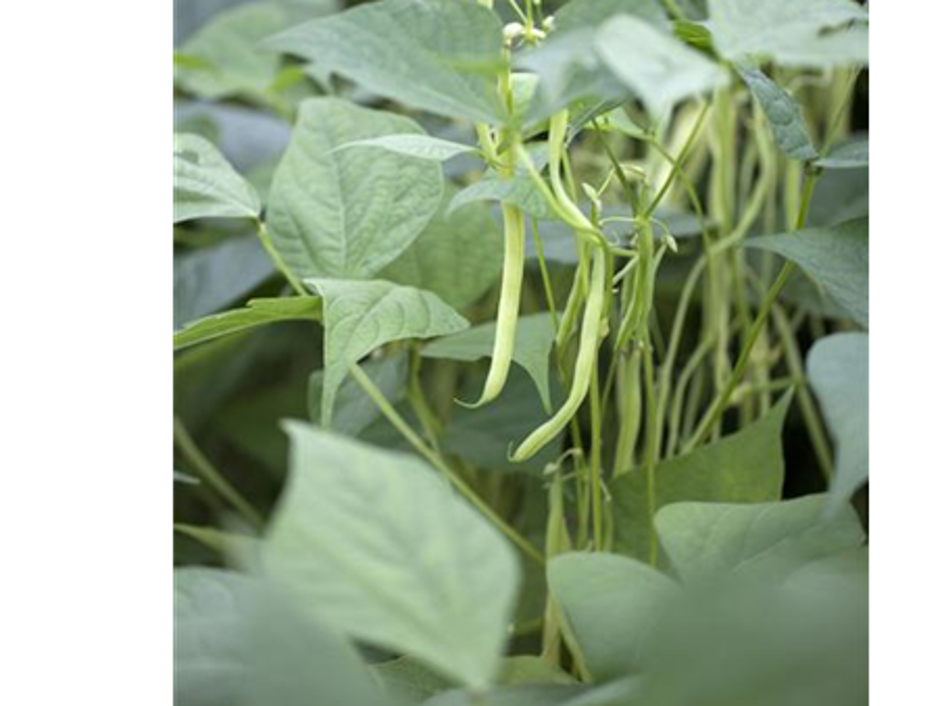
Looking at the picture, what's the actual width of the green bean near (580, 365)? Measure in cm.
0.8 cm or so.
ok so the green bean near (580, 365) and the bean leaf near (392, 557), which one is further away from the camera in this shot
The farther one is the green bean.
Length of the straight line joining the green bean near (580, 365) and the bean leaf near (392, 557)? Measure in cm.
The distance is about 22.9 cm.
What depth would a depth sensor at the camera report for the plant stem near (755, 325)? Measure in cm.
Depth: 112.8 cm.
